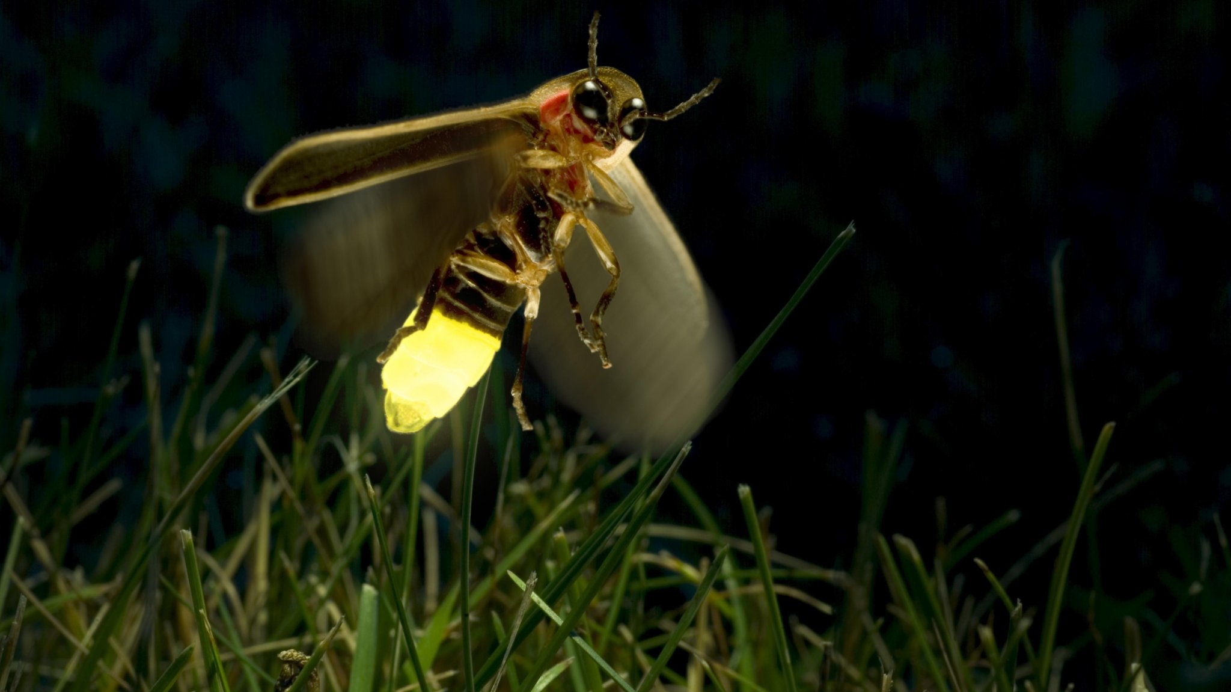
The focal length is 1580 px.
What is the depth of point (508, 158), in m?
0.062
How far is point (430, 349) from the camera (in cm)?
6.0
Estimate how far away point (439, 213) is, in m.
0.062
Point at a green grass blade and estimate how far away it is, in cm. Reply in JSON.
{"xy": [166, 526], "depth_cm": 6.0}
